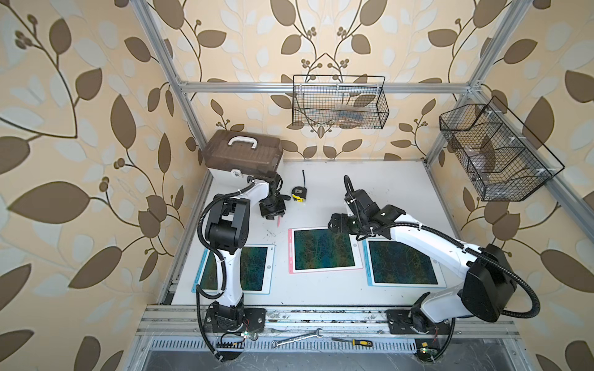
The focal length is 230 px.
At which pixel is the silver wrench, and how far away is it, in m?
(316, 333), 0.731 m
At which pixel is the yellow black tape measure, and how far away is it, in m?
(299, 194), 1.071 m
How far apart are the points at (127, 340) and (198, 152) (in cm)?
78.0
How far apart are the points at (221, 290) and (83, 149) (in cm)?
49.6
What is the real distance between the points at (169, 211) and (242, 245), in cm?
49.9
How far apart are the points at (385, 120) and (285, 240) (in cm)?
61.9
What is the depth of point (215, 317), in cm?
69.2
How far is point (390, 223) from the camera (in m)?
0.57
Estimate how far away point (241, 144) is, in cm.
100.1
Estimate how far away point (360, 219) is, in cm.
64.3
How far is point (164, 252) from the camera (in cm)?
88.4
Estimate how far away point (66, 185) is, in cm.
53.1
